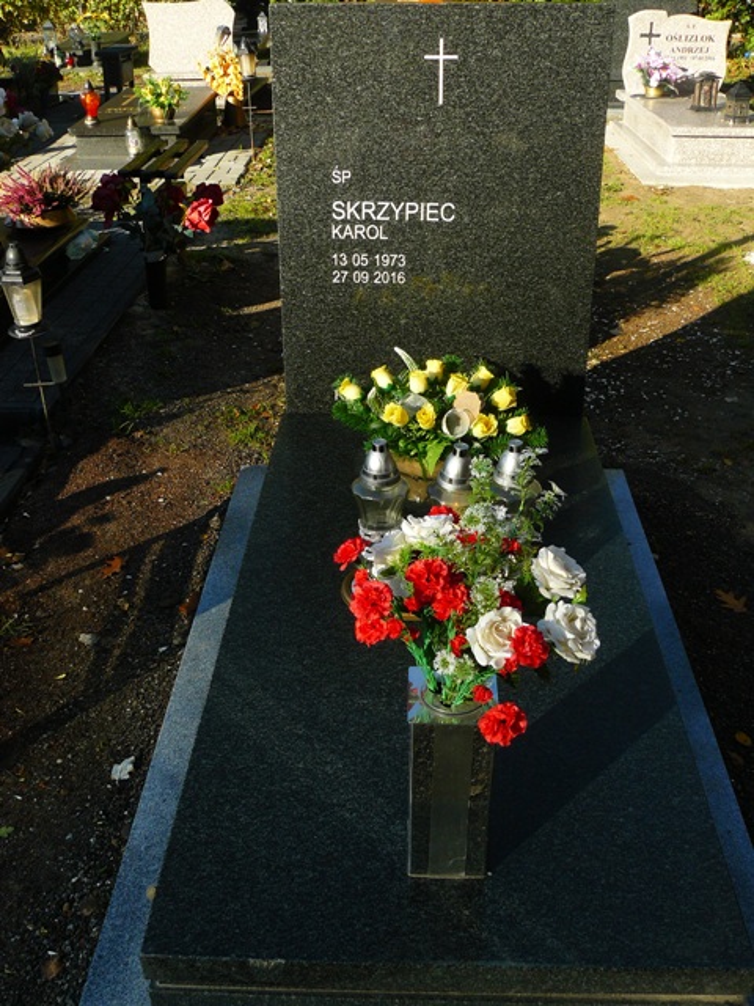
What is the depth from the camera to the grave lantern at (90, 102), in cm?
730.4
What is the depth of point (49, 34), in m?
10.925
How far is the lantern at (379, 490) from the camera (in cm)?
227.7
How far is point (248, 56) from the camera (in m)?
7.163
